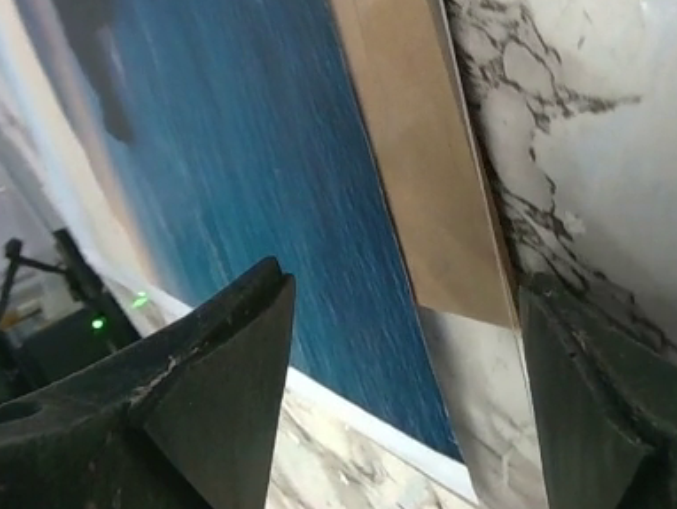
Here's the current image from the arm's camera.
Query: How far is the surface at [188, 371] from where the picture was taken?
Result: 0.093 metres
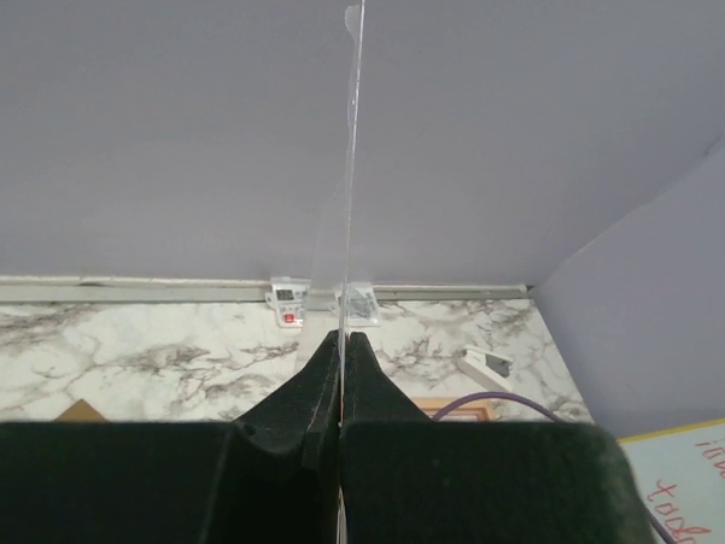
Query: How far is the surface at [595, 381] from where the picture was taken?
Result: 0.895 metres
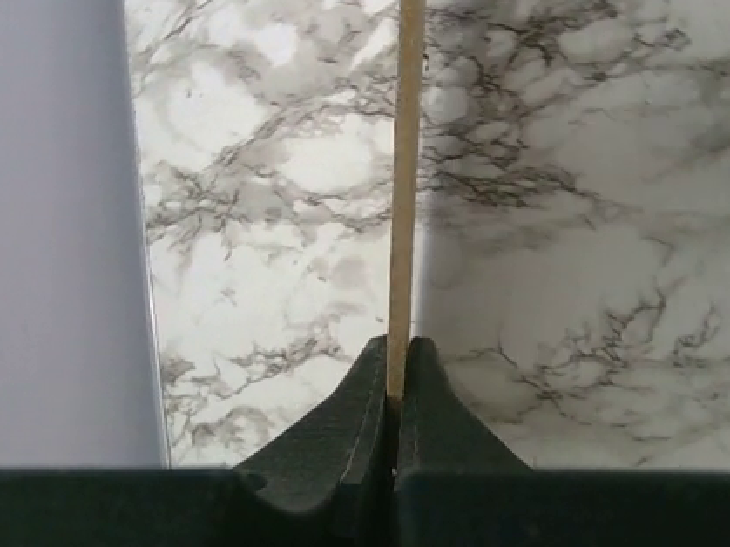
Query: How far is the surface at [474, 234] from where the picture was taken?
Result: 0.396 metres
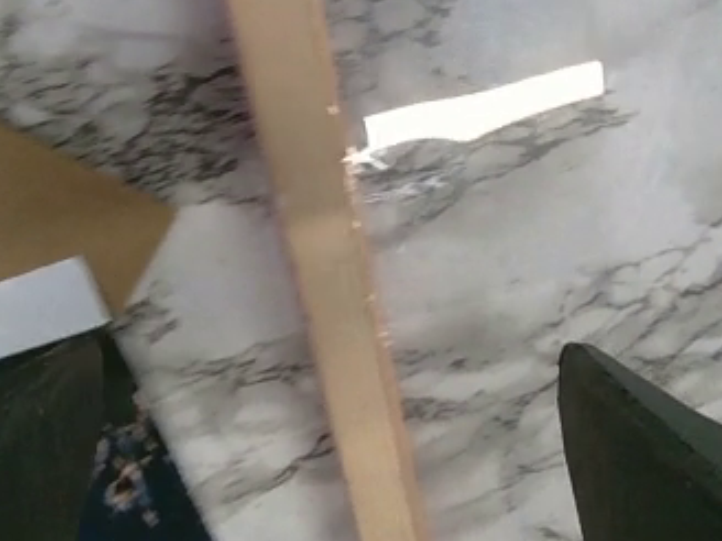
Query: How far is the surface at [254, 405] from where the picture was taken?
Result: 0.223 metres
